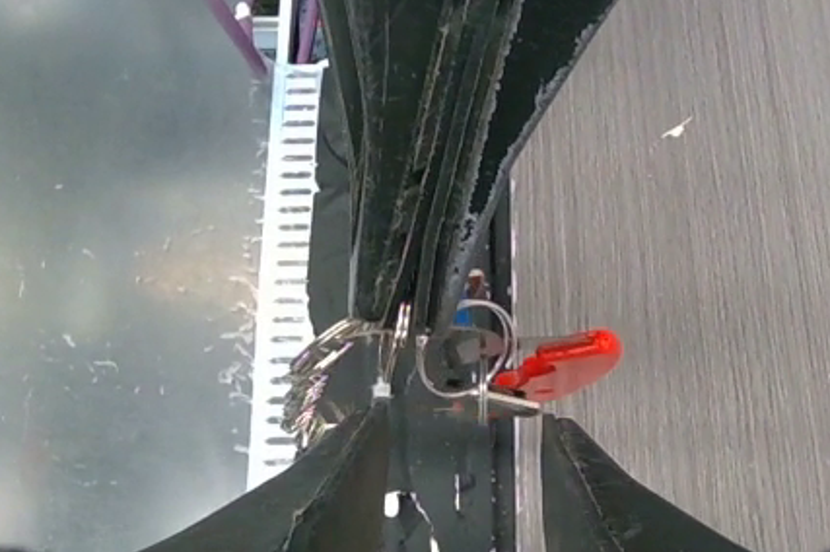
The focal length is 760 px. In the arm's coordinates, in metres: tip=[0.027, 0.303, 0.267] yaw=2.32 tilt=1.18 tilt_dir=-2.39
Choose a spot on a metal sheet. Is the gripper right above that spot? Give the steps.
Metal sheet: pixel (55, 125)
Spot straight below the gripper: (466, 522)
Gap right in the image ≈ -0.242 m
Gap up in the image ≈ 0.224 m
Image right, in the arm's axes = (cos(yaw), sin(yaw)) = (cos(2.32), sin(2.32)) = (-0.681, 0.732)
Image up, in the arm's axes = (-sin(yaw), cos(yaw)) = (-0.732, -0.681)
Move = gap right × image right + gap up × image up = -0.242 × (-0.681, 0.732) + 0.224 × (-0.732, -0.681) = (0.001, -0.330) m
Goal = tip + move = (0.027, 0.303) + (0.001, -0.330) = (0.028, -0.027) m
Length of the move = √(0.001² + (-0.330)²) = 0.330 m
Lined up (within 0.02 m)? 0.330 ≥ 0.02, so no
